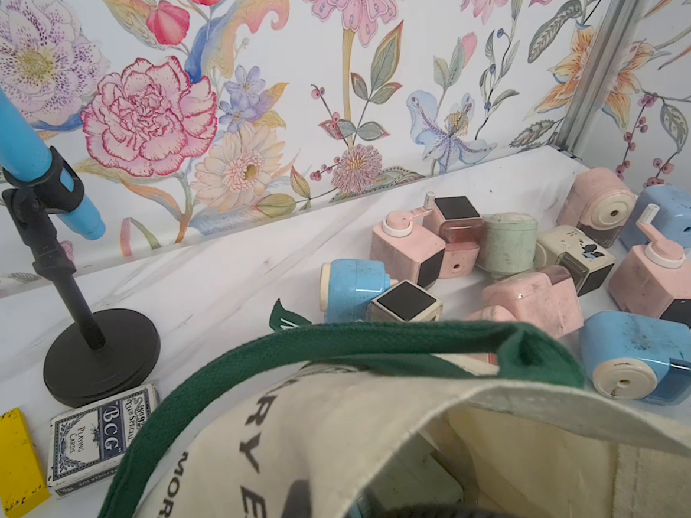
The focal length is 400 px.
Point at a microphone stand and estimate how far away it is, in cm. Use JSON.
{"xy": [101, 358], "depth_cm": 39.7}
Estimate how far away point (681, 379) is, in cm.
35.4
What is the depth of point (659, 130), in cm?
65.3
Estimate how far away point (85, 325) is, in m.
0.378
